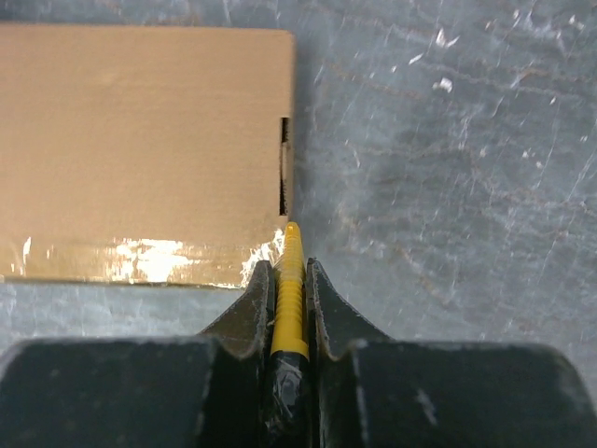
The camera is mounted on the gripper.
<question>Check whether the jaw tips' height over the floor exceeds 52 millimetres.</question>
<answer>yep</answer>
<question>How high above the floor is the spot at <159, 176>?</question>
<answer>Its height is 34 millimetres.</answer>
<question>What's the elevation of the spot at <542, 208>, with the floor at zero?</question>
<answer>It's 0 millimetres up.</answer>
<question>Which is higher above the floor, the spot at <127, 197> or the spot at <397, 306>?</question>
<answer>It's the spot at <127, 197>.</answer>
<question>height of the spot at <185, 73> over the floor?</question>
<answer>It's 30 millimetres up.</answer>
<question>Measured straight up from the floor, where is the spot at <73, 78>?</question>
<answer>It's 33 millimetres up.</answer>
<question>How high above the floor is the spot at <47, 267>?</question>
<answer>It's 37 millimetres up.</answer>
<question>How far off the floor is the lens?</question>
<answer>It's 222 millimetres up.</answer>
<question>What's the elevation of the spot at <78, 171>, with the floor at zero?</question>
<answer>It's 35 millimetres up.</answer>
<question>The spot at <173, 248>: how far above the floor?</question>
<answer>It's 37 millimetres up.</answer>
